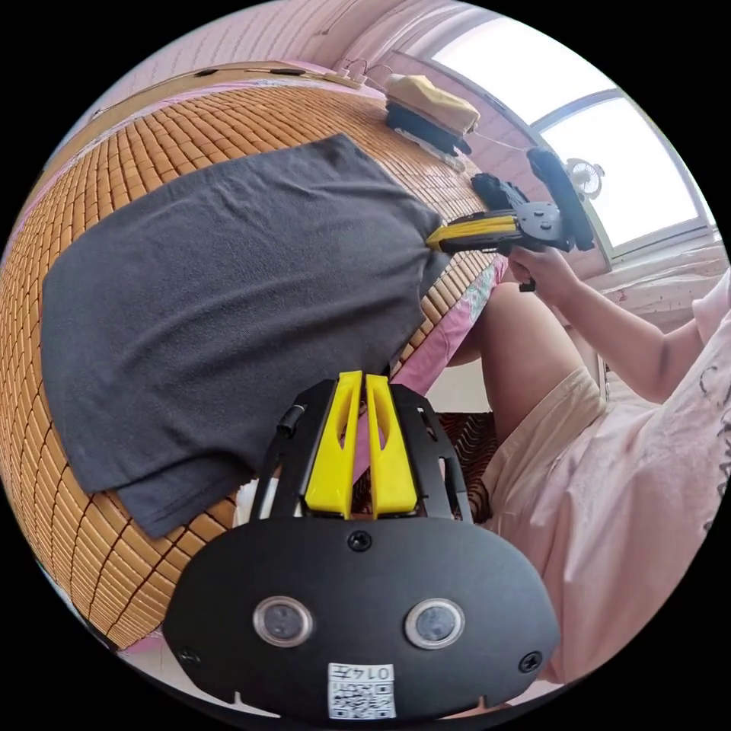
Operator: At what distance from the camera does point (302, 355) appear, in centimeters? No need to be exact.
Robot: approx. 15 cm
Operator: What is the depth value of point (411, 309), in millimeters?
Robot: approx. 203 mm
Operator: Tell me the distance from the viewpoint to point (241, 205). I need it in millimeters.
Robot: approx. 140 mm
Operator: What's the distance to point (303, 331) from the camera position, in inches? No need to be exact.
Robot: approx. 6 in
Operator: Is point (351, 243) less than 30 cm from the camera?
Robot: yes
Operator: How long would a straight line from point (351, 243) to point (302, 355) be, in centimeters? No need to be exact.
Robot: approx. 12 cm
